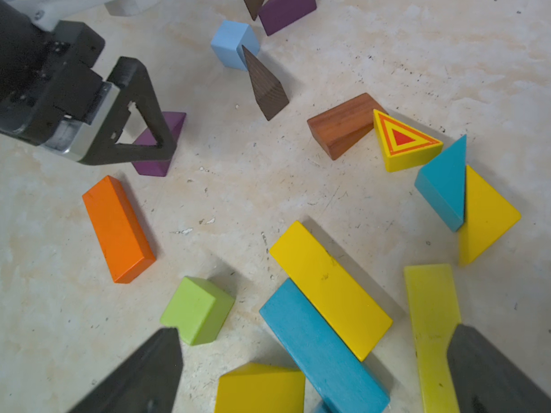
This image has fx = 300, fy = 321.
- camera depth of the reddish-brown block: 0.23 m
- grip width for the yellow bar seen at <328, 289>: 0.03 m
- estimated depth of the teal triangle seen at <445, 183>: 0.19 m
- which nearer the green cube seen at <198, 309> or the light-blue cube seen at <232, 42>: the green cube
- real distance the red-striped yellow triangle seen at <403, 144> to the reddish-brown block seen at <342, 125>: 0.05 m
